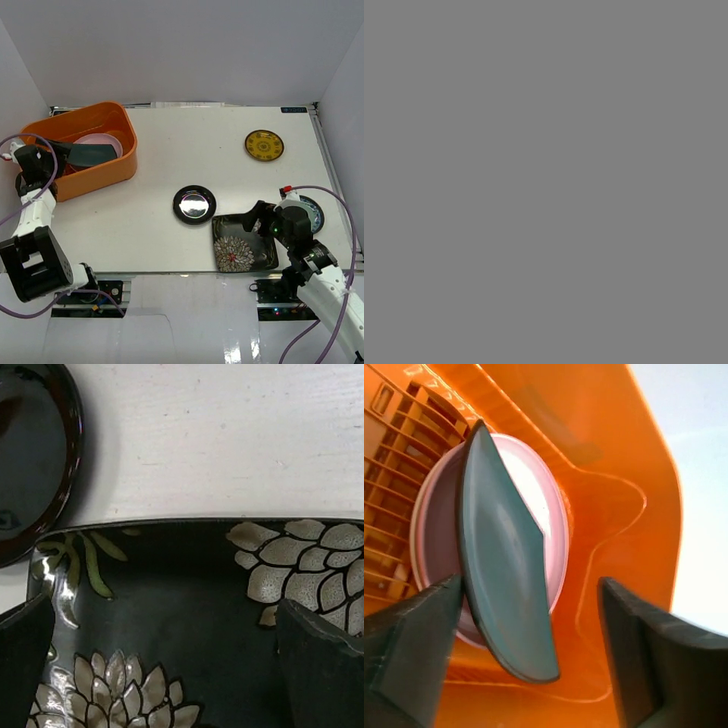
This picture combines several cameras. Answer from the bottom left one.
sideways offset the black floral square plate at column 192, row 652 vs gripper
(Unit: cm) Roughly is fine. Return JSON. Use signs: + is right. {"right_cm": 1}
